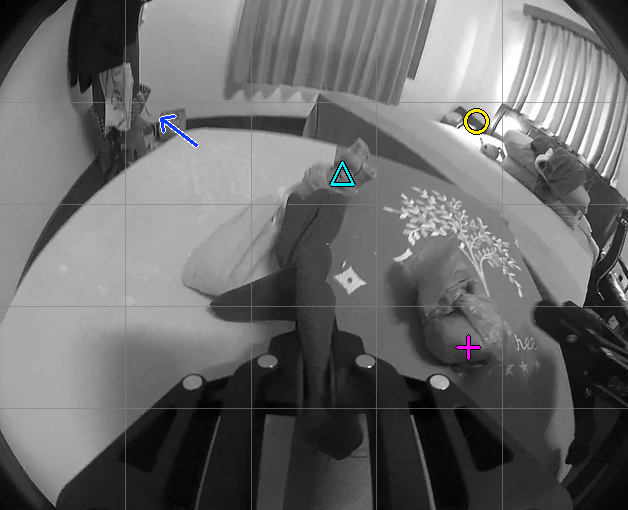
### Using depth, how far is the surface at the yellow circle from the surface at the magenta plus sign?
308.5 cm

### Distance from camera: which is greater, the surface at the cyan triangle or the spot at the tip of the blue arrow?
the spot at the tip of the blue arrow

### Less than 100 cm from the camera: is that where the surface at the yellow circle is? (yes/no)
no

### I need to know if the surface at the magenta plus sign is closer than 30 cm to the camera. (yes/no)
yes

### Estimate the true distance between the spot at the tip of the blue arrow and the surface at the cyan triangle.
194.6 cm

